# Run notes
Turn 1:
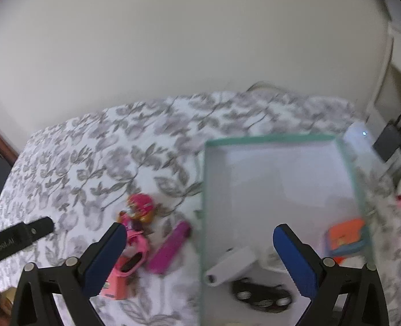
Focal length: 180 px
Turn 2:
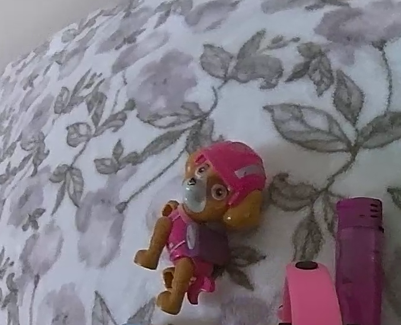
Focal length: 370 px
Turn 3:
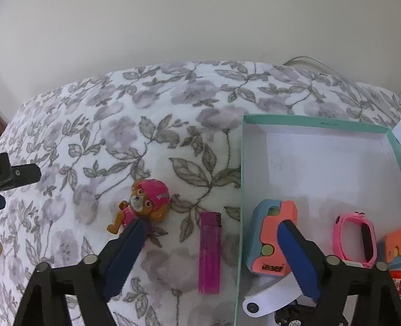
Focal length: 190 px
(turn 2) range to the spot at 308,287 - 4.2 in
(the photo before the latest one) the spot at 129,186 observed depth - 9.6 in
